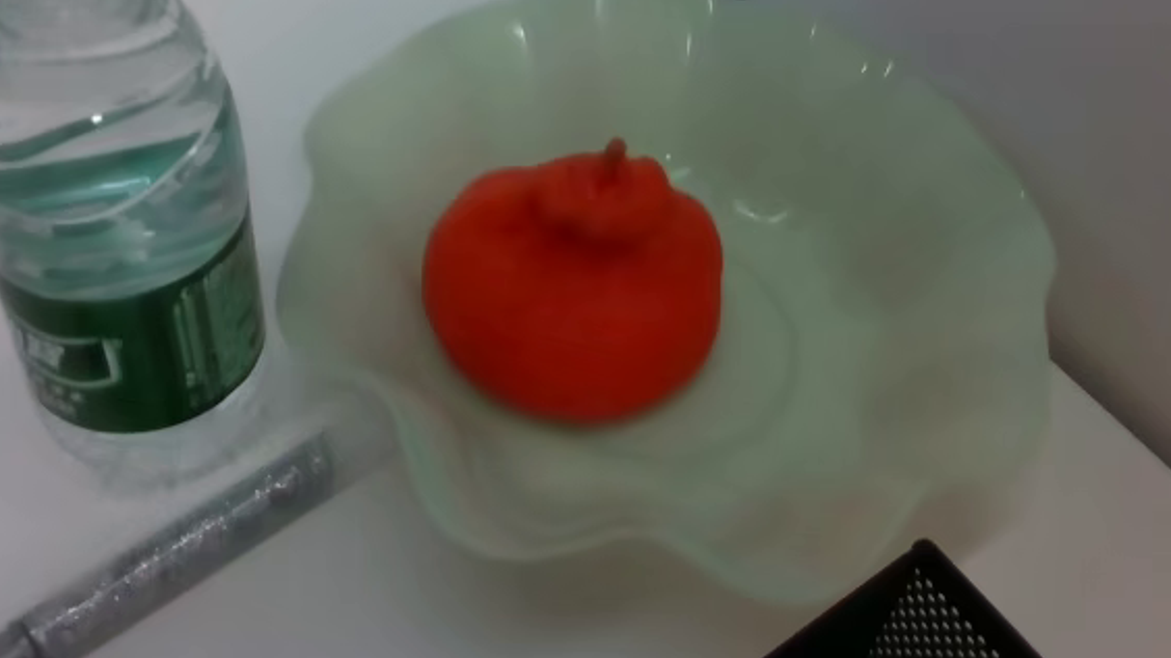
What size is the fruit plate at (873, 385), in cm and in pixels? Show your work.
Physical size ≈ 20.3 cm
Edges: (297, 229), (1044, 345)
Size in pixels = √((1044 - 297)² + (345 - 229)²) = 756 px
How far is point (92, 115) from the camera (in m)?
0.25
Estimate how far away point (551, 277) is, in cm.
33.2
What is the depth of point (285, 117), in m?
0.44
